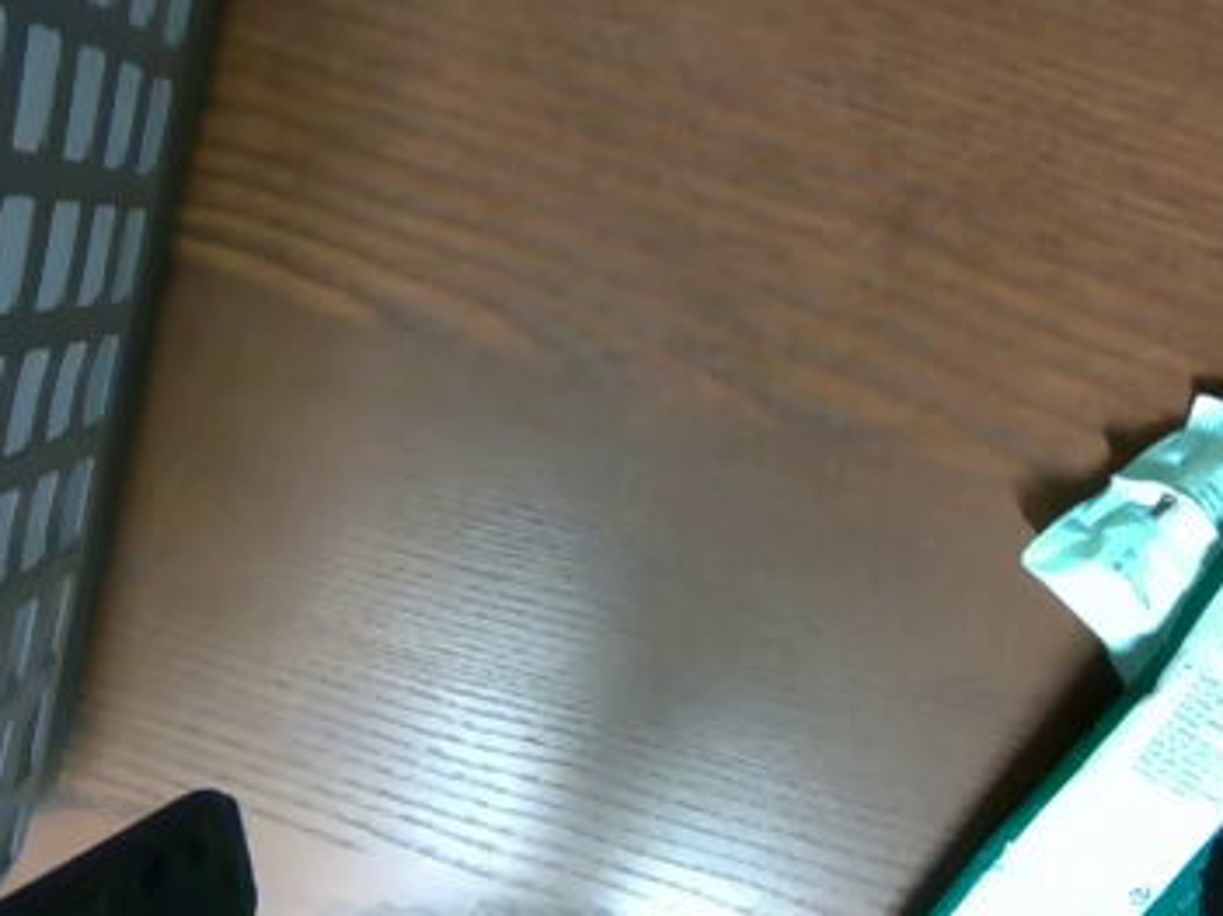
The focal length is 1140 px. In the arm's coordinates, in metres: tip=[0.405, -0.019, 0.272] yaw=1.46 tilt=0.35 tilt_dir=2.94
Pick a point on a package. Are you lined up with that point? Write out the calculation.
Package: at (1116, 559)
Going straight down, the gripper lands at: (680, 464)
Gap right in the image ≈ 0.138 m
Gap up in the image ≈ -0.026 m
Image right, in the arm's axes = (cos(yaw), sin(yaw)) = (cos(1.46), sin(1.46)) = (0.111, 0.994)
Image up, in the arm's axes = (-sin(yaw), cos(yaw)) = (-0.994, 0.111)
Move = gap right × image right + gap up × image up = 0.138 × (0.111, 0.994) + (-0.026) × (-0.994, 0.111) = (0.041, 0.134) m
Goal = tip + move = (0.405, -0.019) + (0.041, 0.134) = (0.446, 0.115) m
Length of the move = √(0.041² + 0.134²) = 0.140 m
Lined up (within 0.02 m)? 0.140 ≥ 0.02, so no
